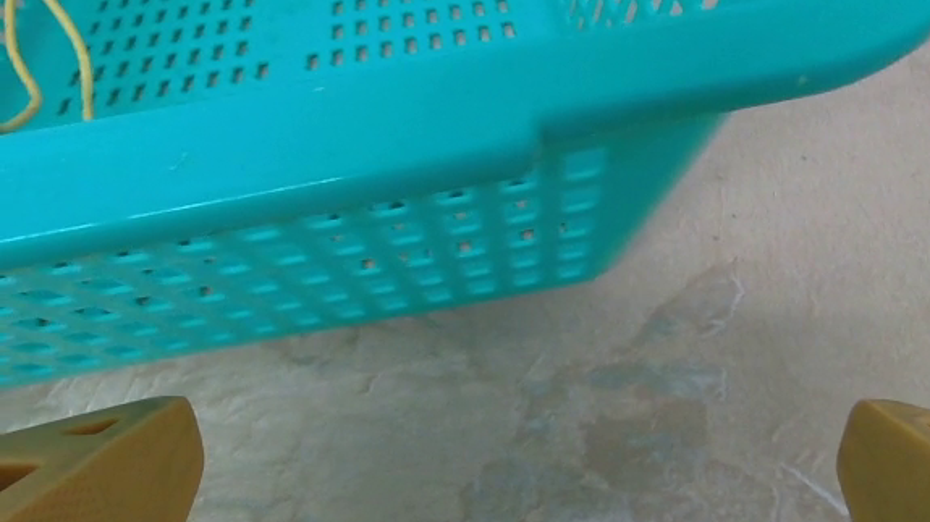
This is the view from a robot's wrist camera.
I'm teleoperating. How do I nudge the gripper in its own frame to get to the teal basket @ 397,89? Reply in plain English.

It needs 1.3 cm to the left, 5.3 cm up and 0.4 cm back.

